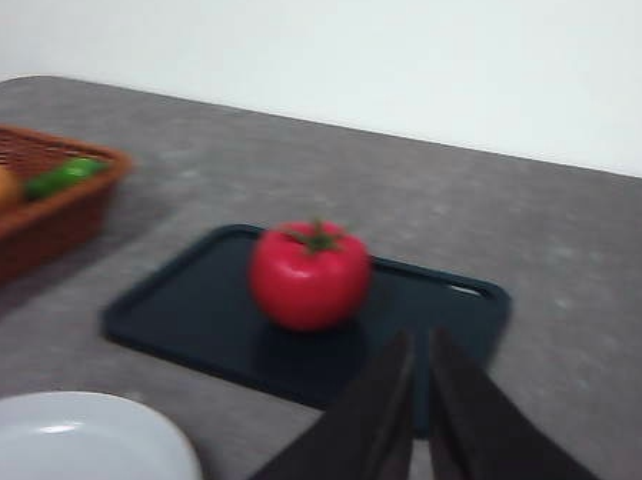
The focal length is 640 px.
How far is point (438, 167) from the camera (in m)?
0.728
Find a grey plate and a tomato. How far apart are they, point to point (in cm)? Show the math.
Grey plate: pixel (65, 469), depth ≈ 34.1 cm
Tomato: pixel (308, 273), depth ≈ 42.1 cm
Offset across the image ≈ 14.8 cm
Depth offset = 42.1 - 34.1 = 8.0 cm
Total distance = √(offset across the image² + depth offset²) = √(14.8² + 8.0²) = 16.8 cm
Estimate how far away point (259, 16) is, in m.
0.803
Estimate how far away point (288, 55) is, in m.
0.812
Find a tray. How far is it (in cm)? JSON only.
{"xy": [179, 313], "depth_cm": 46.7}
